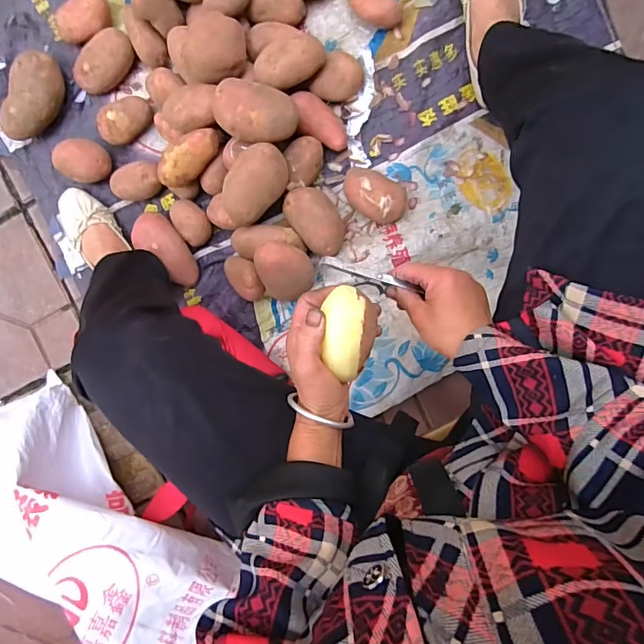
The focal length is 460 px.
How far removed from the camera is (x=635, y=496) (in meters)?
0.32

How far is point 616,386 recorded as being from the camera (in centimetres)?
35.2

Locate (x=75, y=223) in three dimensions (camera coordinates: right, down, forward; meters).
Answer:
(-0.431, -0.172, 0.798)

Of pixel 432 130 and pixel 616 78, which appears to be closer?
pixel 616 78

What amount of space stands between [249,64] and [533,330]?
597 mm

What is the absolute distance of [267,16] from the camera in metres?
0.71

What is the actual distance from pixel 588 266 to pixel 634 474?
161 mm

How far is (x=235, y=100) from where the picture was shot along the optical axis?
663 millimetres

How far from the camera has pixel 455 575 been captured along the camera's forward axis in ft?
0.82

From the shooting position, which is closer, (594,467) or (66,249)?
(594,467)

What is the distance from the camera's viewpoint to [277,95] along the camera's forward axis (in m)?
0.67

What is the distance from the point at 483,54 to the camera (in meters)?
0.64

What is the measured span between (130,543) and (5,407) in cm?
34.6

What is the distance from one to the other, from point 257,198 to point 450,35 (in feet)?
1.31

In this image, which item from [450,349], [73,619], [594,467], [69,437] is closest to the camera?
[594,467]

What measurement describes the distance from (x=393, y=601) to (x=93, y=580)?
2.193 ft

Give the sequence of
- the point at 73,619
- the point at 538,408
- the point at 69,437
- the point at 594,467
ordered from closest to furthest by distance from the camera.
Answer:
the point at 594,467 → the point at 538,408 → the point at 73,619 → the point at 69,437

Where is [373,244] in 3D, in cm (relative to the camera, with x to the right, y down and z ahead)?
(8.4, -12.8, 74.9)

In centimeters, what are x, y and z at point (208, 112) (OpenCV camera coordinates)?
(-17.4, -31.9, 69.8)

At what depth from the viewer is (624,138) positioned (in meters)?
0.34

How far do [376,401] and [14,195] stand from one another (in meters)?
0.76

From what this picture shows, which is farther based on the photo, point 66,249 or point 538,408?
point 66,249

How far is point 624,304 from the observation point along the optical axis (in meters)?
0.37
